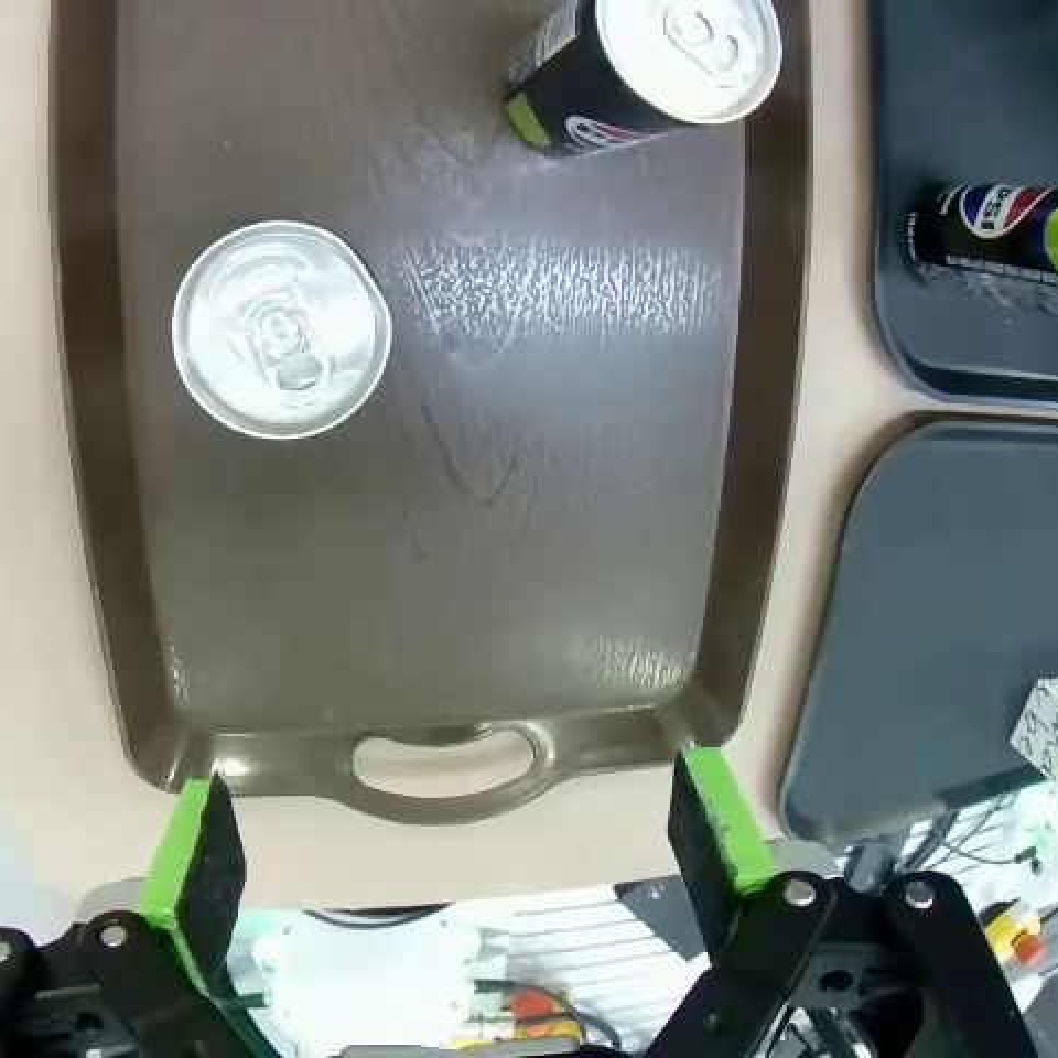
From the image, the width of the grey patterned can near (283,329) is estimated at 2 inches.
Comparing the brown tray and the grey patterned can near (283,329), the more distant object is the brown tray.
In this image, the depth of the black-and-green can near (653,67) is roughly 6 inches.
